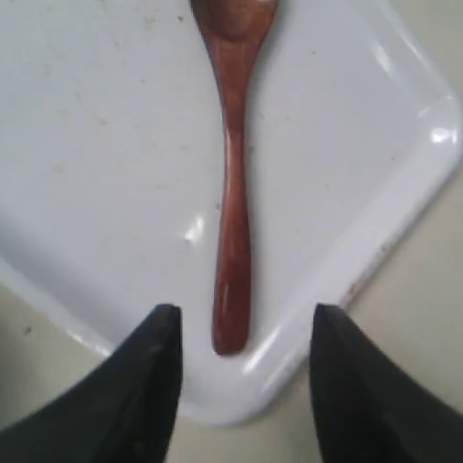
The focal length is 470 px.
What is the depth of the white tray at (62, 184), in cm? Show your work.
Real size ≈ 14.6 cm
Opposite edges: (205, 54), (205, 422)
Size in pixels = 422 - 54 = 368 px
Distance from the camera = focal length × real size / size in pixels = 470 × 14.6 / 368 = 18.6 cm
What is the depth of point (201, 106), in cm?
19.0
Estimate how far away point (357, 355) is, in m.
0.091
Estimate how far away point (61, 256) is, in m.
0.174
